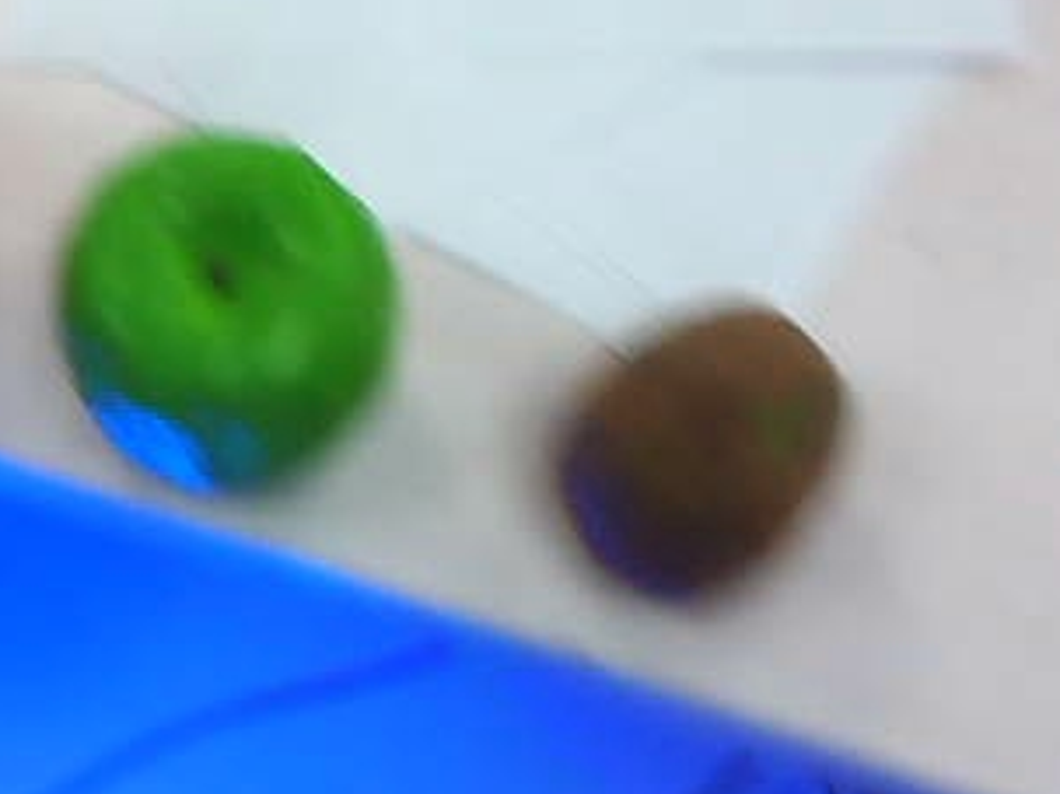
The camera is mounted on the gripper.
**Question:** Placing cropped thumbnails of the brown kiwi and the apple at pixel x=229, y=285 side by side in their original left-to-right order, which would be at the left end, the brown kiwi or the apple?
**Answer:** the apple

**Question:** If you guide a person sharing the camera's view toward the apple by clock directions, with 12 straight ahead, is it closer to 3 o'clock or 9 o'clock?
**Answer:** 9 o'clock

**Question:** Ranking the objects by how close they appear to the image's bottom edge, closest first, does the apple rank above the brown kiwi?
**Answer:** no

